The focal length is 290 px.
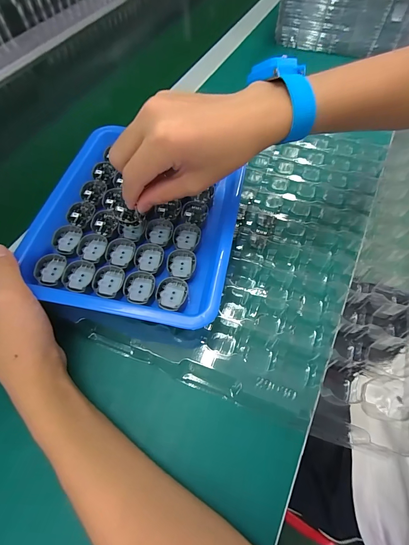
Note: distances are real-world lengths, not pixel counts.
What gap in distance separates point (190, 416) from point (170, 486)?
52 millimetres

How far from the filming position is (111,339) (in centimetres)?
25.5

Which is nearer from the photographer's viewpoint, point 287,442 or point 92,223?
point 287,442

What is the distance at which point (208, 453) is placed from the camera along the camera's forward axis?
0.703 feet

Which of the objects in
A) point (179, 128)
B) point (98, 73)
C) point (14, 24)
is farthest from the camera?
point (98, 73)

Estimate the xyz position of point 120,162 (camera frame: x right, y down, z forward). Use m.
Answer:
(-0.062, -0.081, 0.213)

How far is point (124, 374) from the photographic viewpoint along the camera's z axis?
9.40 inches

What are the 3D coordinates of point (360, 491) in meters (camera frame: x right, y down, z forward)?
(0.166, 0.233, 0.305)

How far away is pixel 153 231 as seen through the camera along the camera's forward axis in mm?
269

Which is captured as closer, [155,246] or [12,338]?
[12,338]

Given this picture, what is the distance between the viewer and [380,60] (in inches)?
8.88

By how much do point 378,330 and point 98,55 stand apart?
53.11 inches

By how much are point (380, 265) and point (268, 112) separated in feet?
1.306

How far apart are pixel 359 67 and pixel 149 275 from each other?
9.32 inches

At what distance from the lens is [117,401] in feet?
0.743

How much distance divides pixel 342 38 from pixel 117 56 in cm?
107.2

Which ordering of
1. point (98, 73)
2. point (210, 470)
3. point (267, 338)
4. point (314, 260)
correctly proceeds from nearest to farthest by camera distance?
point (210, 470) < point (267, 338) < point (314, 260) < point (98, 73)

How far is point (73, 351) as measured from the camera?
0.245 m

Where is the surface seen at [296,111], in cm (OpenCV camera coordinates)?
(6.7, -11.7, 20.7)

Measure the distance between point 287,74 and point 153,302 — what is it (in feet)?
0.647

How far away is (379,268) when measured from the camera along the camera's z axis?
489mm

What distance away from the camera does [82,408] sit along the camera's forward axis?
0.195 m

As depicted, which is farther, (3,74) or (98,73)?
(98,73)
